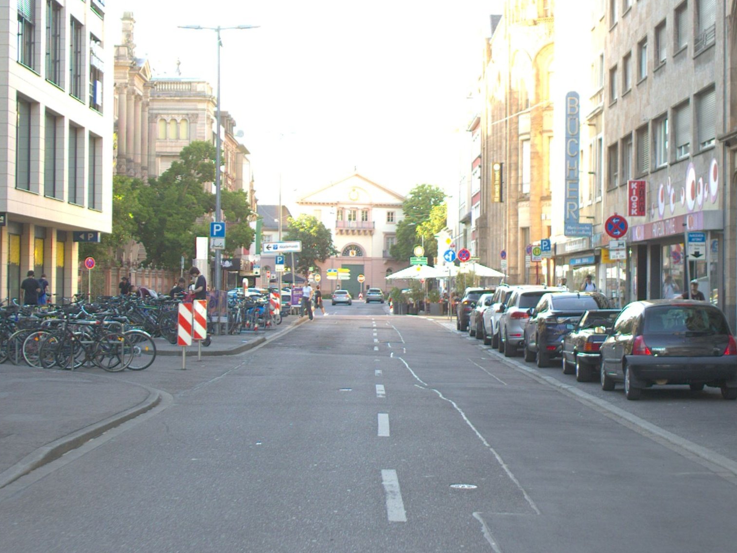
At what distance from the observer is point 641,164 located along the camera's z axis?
61318 mm

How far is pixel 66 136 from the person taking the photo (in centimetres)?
6659

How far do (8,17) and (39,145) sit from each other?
21.6ft

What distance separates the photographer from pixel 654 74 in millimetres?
57511

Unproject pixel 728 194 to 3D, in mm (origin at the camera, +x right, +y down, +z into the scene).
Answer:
(9608, -2180, 44560)

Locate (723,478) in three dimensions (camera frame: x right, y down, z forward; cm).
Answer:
(323, 183, 1519)

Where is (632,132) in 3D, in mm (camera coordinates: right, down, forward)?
(9820, -5299, 61894)

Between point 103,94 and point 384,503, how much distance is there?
6076cm

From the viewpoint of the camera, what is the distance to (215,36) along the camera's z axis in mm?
46119

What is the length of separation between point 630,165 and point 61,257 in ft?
80.2

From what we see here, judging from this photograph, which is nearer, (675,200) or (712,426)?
(712,426)

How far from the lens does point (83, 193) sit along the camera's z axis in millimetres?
66971

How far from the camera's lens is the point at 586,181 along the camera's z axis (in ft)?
225

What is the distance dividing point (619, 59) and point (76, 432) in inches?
2056

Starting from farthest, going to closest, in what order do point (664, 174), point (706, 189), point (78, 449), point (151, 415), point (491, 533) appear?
point (664, 174) → point (706, 189) → point (151, 415) → point (78, 449) → point (491, 533)

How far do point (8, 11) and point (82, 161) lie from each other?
11300mm

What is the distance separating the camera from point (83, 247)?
249 ft

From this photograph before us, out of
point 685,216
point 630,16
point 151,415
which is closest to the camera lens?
point 151,415

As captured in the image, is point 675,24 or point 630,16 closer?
point 675,24

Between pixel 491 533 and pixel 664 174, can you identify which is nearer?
pixel 491 533

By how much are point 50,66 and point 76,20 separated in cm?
551

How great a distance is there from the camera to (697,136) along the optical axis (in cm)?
5017

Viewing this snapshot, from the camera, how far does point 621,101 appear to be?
214 feet
